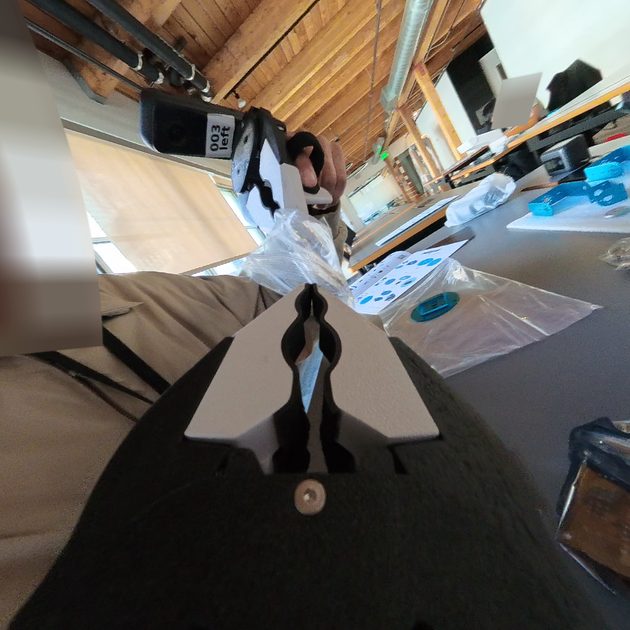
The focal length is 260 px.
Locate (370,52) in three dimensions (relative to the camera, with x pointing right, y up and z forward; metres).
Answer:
(0.980, 4.594, 4.629)

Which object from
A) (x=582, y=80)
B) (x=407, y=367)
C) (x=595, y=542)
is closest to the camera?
(x=407, y=367)

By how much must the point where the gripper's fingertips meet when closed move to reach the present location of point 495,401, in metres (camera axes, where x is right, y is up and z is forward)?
(0.149, -0.086, 0.064)

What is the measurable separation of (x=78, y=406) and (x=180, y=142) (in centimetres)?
25.5

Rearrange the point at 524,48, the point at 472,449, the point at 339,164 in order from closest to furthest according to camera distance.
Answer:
the point at 472,449
the point at 339,164
the point at 524,48

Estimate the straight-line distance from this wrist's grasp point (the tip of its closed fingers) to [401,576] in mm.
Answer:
125

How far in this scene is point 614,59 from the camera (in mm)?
3716

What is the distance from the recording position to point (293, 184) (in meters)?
0.205

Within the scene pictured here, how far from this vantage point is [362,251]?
68.27 inches

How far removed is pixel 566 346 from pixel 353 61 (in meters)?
6.357

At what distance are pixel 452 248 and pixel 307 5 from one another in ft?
12.942

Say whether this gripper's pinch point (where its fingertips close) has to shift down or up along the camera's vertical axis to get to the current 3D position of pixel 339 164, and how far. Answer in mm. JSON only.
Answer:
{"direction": "up", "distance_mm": 143}

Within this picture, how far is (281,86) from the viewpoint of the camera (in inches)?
160.78

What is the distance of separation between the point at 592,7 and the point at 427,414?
669.4 cm

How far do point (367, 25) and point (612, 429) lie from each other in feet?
19.428

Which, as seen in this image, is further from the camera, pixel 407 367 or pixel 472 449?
pixel 407 367

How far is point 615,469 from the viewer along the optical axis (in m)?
0.119

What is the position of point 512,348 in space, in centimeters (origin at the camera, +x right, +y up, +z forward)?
(18.9, -3.3, 25.3)

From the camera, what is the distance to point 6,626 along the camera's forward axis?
149 mm

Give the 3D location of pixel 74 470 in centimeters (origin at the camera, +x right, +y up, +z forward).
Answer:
(-18.9, -12.2, 20.8)

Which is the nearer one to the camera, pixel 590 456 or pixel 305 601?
pixel 305 601

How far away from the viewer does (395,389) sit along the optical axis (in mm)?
76

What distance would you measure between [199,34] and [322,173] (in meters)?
3.962

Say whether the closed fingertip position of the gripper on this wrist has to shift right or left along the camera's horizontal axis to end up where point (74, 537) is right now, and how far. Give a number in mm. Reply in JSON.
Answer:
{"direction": "left", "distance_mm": 43}

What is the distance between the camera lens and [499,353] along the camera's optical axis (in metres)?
0.259

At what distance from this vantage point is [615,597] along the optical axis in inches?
4.22

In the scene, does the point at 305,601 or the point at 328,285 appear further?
the point at 328,285
